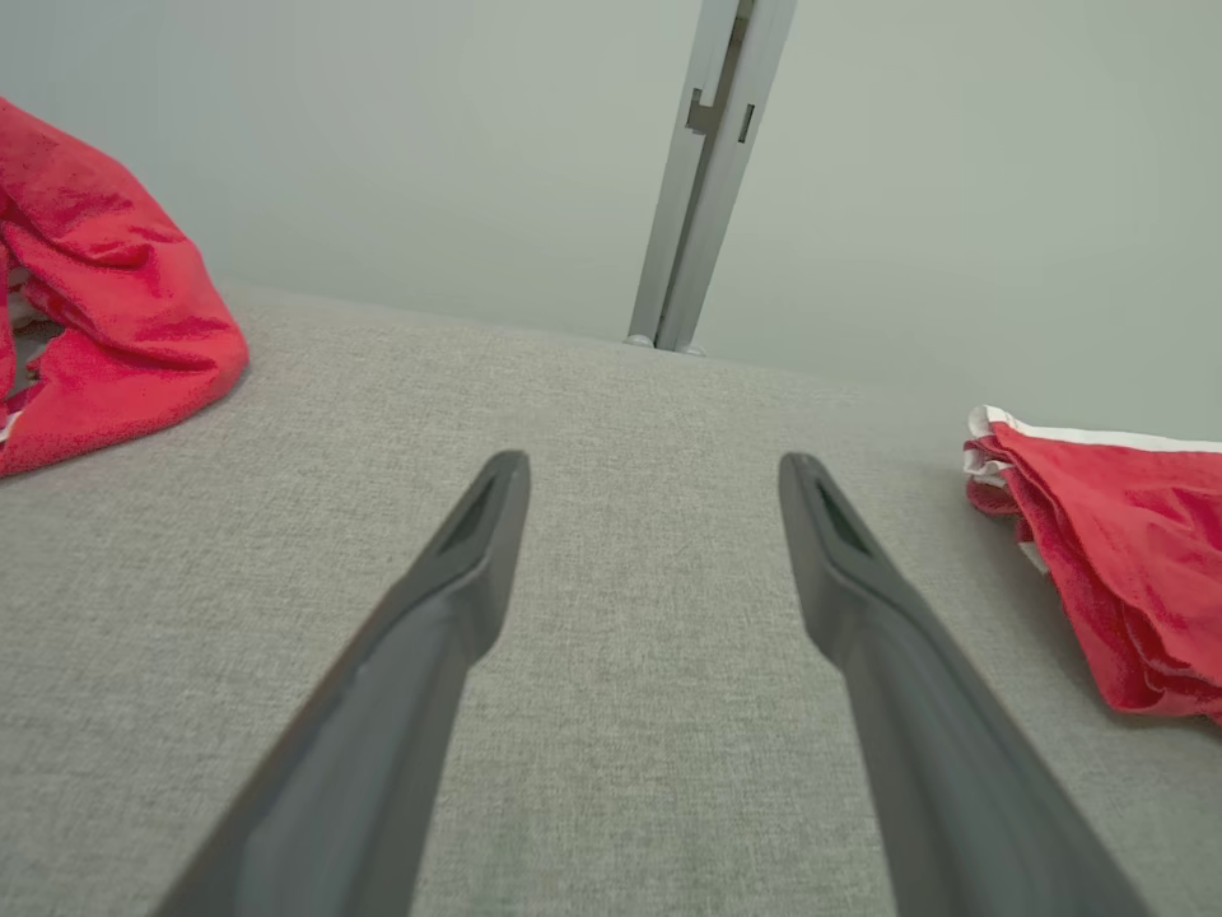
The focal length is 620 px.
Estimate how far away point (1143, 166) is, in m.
0.67
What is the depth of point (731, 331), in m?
0.73
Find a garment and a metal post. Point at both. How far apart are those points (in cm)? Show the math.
Garment: pixel (1171, 599), depth ≈ 23.4 cm
Metal post: pixel (714, 164), depth ≈ 62.2 cm
Gap across the image ≈ 36.3 cm
Depth gap = 62.2 − 23.4 = 38.8 cm
Distance = √(gap across the image² + depth gap²) = √(36.3² + 38.8²) = 53.1 cm
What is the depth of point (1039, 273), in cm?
72.9
